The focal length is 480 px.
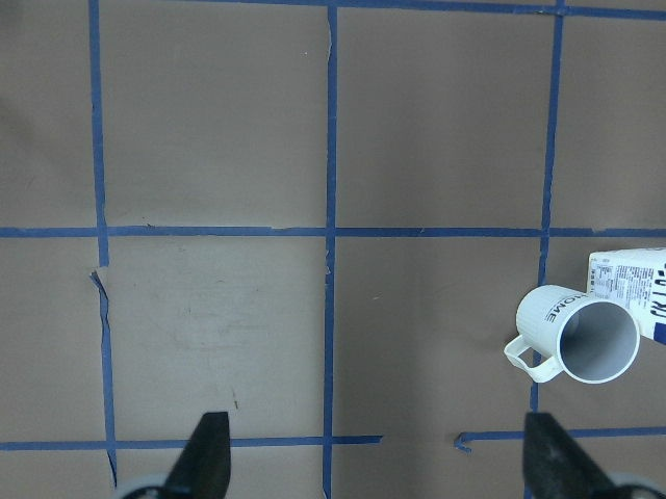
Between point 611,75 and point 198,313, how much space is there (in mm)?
522

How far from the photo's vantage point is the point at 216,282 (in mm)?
523

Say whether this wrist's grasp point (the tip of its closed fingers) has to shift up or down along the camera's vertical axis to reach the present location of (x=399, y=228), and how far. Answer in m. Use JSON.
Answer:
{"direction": "up", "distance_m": 0.083}

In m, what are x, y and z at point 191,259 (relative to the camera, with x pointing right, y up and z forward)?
(-0.154, -0.008, 0.519)

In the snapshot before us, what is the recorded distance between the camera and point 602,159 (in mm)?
539

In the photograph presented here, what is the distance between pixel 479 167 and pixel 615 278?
18.5cm

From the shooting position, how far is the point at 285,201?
1.703ft

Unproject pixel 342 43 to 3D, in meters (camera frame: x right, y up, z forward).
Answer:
(0.007, 0.218, 0.504)

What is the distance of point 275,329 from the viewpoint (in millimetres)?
534

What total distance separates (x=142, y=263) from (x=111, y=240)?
0.039 m

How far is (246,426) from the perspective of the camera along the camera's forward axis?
545mm

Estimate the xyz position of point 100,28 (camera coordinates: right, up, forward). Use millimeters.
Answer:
(-238, 226, 486)

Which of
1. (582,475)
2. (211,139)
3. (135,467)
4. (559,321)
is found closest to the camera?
(582,475)

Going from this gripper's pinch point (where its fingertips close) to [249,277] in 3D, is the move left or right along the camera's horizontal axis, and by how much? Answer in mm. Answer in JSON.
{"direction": "left", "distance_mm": 107}

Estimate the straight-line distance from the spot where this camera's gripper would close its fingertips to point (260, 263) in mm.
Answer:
379

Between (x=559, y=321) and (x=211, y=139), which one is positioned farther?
(x=211, y=139)

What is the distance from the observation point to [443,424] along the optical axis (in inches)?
22.09

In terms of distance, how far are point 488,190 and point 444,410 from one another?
256 millimetres

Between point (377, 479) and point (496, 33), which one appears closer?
point (496, 33)

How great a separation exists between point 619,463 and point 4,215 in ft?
2.473

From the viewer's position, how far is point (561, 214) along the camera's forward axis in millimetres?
543

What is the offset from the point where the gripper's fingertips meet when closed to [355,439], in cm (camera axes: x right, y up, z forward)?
(1.0, -15.9, 39.5)

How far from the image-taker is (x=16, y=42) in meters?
0.482

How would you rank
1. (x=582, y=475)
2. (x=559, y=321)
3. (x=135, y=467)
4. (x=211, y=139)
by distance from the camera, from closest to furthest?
1. (x=582, y=475)
2. (x=559, y=321)
3. (x=211, y=139)
4. (x=135, y=467)

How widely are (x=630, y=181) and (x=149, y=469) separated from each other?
2.074 feet

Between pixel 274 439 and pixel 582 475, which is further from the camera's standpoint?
pixel 274 439

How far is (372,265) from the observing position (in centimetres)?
53.4
